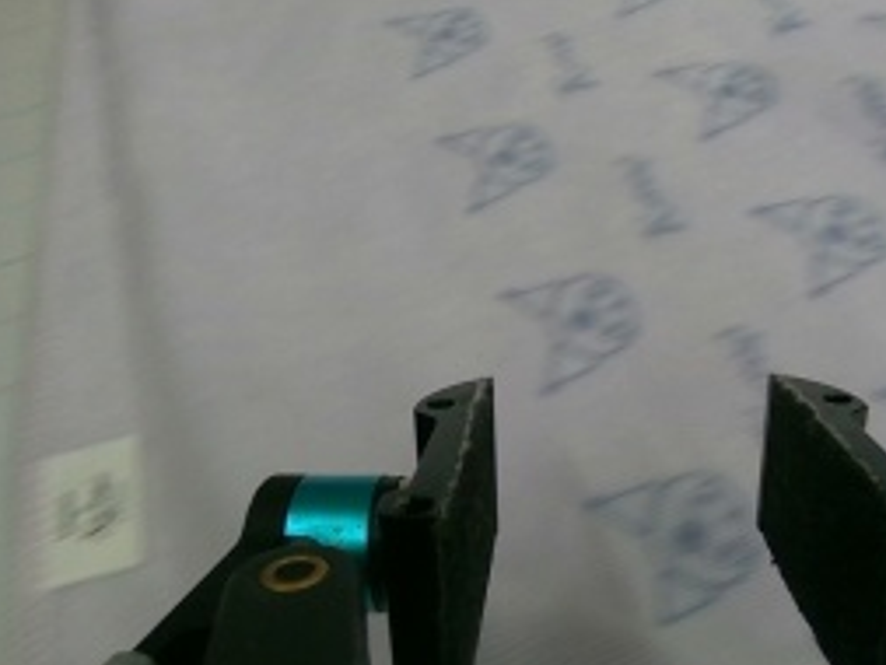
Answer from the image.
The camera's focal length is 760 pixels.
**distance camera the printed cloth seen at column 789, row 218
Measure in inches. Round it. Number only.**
7

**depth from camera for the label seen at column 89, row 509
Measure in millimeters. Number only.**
153

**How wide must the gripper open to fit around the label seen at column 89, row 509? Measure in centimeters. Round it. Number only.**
2

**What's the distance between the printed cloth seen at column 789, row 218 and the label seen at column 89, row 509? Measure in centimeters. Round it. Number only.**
17

